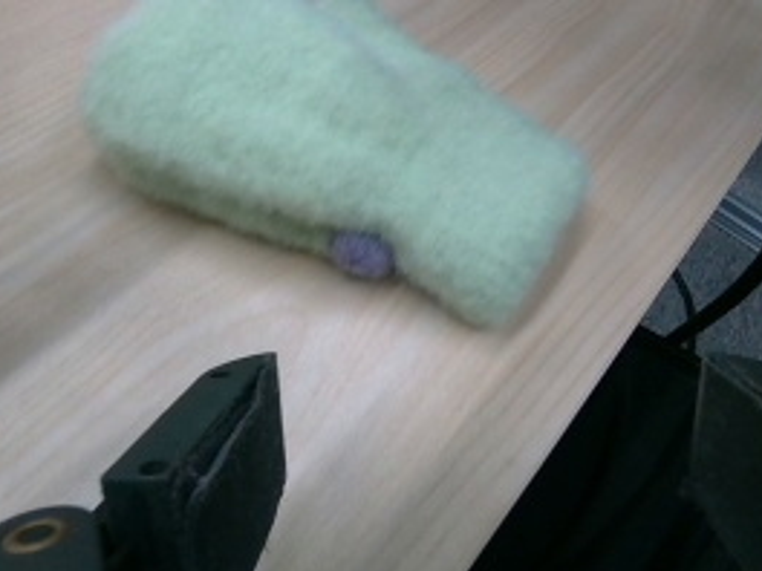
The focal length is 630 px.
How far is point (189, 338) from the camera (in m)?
0.133
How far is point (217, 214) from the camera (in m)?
0.144
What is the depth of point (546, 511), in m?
0.235
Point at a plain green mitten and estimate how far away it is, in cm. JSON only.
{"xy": [278, 116], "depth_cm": 13.5}
